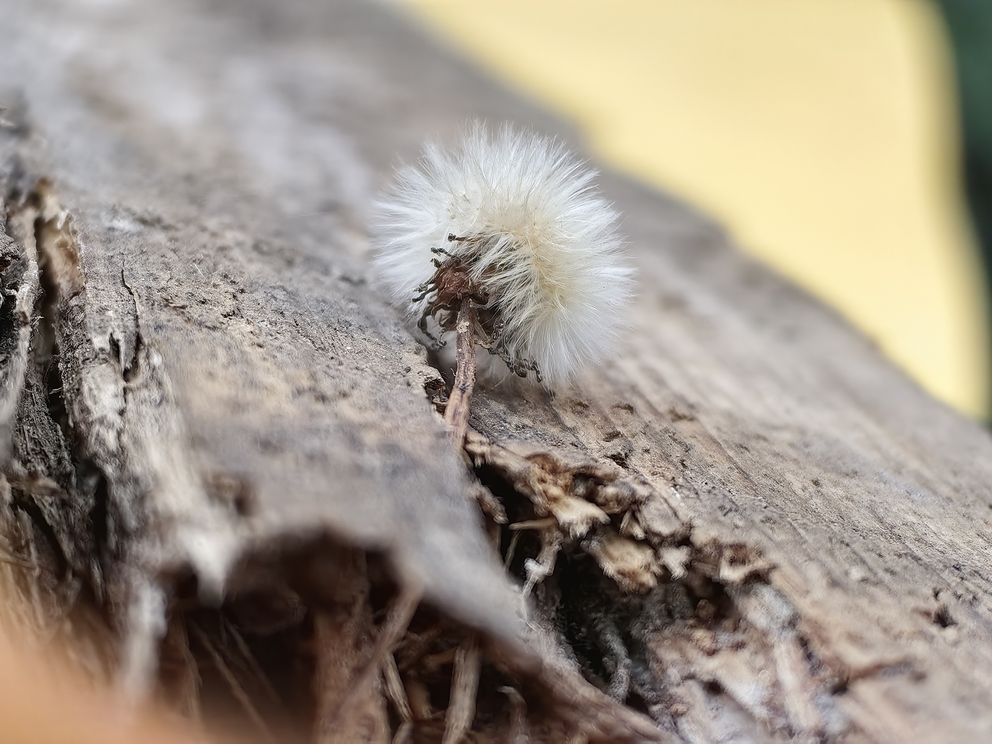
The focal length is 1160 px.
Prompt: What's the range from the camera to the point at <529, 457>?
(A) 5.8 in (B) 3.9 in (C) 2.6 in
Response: C

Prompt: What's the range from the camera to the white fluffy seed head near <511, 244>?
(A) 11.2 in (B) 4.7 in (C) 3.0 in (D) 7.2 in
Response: C

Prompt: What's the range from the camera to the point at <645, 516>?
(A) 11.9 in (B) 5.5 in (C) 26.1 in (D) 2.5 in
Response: D

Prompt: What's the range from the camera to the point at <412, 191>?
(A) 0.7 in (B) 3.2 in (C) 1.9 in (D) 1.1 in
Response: B

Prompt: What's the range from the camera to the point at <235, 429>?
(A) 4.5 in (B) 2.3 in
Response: B

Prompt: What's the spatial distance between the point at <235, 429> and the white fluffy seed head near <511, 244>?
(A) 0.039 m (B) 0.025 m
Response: B

